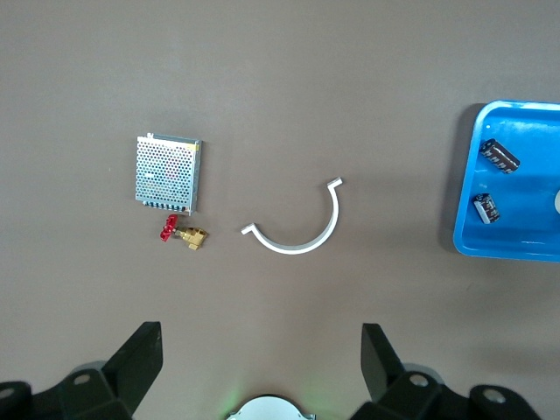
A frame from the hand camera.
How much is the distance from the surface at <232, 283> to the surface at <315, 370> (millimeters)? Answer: 254 millimeters
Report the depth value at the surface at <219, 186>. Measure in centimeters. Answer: 61.4 centimeters
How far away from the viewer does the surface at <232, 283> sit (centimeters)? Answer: 65.7 centimeters
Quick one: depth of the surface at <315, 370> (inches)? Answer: 27.4 inches
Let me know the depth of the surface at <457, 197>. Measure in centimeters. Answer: 60.2 centimeters
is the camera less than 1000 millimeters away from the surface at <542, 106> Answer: Yes
